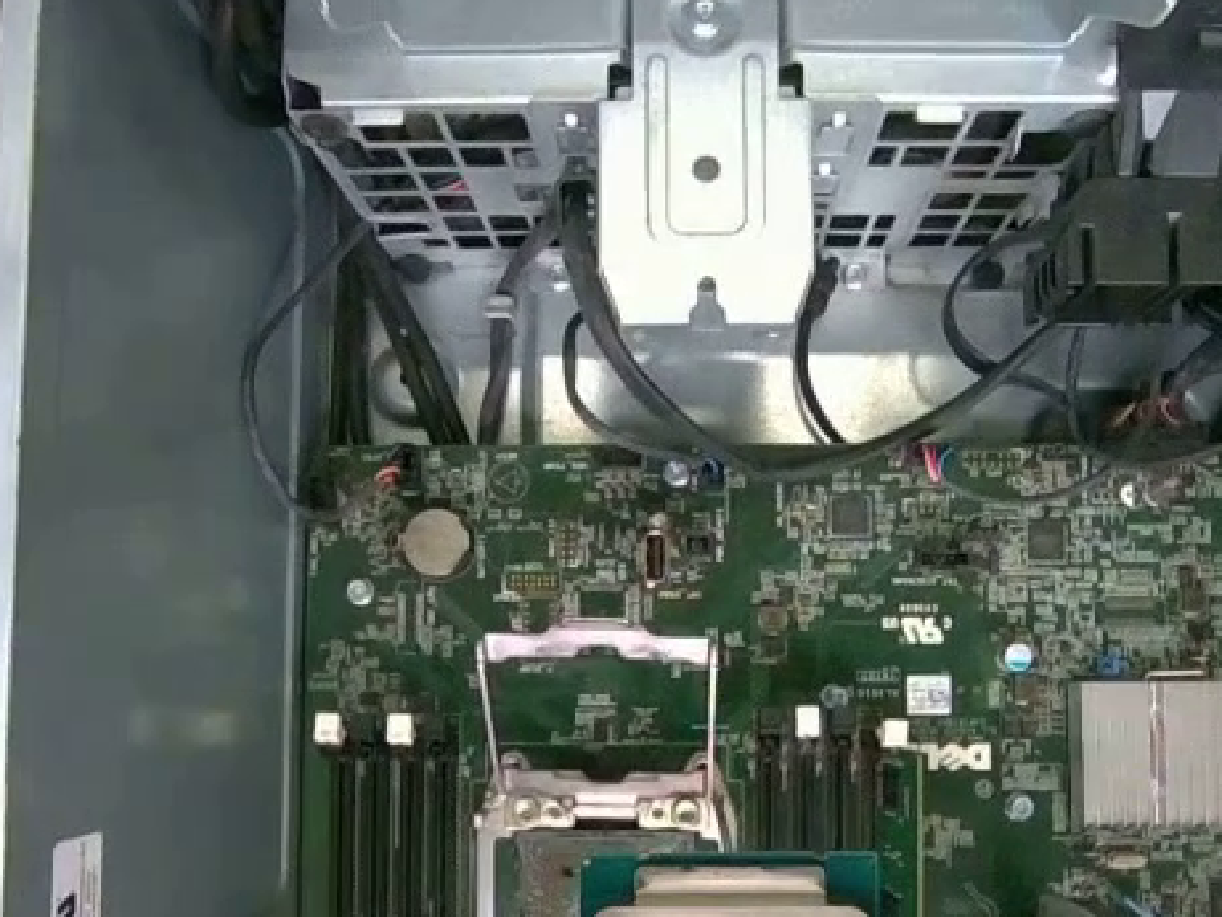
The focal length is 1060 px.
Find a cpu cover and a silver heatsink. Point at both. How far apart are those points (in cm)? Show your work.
Cpu cover: pixel (597, 642), depth ≈ 31.1 cm
Silver heatsink: pixel (1151, 756), depth ≈ 29.8 cm
Difference across the image ≈ 16.2 cm
Depth difference = 31.1 - 29.8 = 1.3 cm
Straight-line distance = √(difference across the image² + depth difference²) = √(16.2² + 1.3²) = 16.3 cm
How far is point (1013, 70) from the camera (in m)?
0.24
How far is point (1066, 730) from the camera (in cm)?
30.8
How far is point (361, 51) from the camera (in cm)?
24.1
